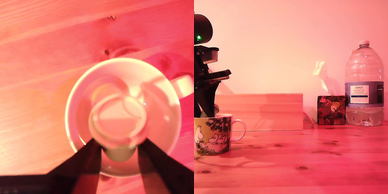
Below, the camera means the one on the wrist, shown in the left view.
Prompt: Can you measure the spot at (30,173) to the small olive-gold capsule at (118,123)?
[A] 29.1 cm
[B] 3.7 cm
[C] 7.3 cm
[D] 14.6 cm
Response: D

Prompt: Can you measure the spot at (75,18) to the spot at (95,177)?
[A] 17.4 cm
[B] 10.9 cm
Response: A

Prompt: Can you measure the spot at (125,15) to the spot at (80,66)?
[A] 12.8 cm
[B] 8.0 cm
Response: B

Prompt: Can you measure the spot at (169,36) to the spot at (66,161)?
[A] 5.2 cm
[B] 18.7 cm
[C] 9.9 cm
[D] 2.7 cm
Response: B

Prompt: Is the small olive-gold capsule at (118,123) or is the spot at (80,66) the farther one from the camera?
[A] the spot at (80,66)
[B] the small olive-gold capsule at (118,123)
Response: A

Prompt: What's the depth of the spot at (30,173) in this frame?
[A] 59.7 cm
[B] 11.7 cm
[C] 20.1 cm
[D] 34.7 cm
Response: C

